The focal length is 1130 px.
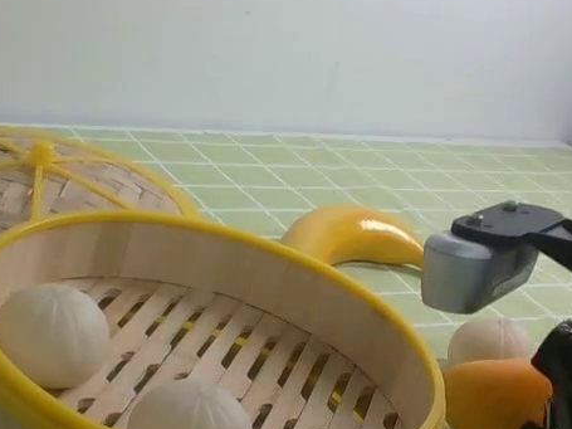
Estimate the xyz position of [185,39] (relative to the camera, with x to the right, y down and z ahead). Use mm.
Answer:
(-76, -133, 862)

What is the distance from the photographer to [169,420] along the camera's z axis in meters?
0.42

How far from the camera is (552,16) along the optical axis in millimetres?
1081

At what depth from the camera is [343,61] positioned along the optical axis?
0.96m

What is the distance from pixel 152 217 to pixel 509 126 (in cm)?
61.7

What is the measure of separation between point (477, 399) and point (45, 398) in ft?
0.78

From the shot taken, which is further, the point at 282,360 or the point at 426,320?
the point at 426,320

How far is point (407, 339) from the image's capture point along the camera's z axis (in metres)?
0.54

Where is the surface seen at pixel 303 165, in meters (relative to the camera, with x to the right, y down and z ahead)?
(0.014, -0.039, 0.906)

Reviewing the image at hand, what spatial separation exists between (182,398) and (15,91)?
16.96 inches

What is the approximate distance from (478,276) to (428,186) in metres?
0.54

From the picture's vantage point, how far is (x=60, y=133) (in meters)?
0.82

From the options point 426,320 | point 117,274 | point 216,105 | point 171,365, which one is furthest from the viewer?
point 216,105

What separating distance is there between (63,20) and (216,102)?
0.16 metres

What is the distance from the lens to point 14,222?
2.002 ft

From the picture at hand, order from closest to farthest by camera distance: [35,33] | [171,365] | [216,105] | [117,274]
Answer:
[171,365] → [117,274] → [35,33] → [216,105]

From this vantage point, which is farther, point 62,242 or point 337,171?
point 337,171

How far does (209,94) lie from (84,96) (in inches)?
4.36

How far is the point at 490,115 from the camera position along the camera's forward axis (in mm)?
1100

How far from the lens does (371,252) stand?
73.9 centimetres

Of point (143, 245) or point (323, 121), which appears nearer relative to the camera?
point (143, 245)

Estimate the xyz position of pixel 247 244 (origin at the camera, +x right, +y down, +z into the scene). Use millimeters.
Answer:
(-20, 16, 591)

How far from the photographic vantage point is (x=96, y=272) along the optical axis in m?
0.57
